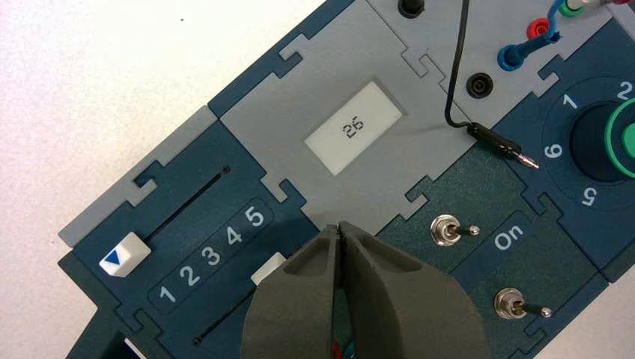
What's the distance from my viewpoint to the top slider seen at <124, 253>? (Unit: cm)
I'd estimate 14.9 centimeters.
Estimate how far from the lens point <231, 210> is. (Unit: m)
I'd estimate 0.167 meters.
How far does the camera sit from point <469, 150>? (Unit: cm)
That's 17.3 centimeters.
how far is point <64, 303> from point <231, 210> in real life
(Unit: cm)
Around 18.8 centimeters.
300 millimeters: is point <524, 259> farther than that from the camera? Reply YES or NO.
NO
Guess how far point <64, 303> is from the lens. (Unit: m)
Somewhere near 0.248 meters.
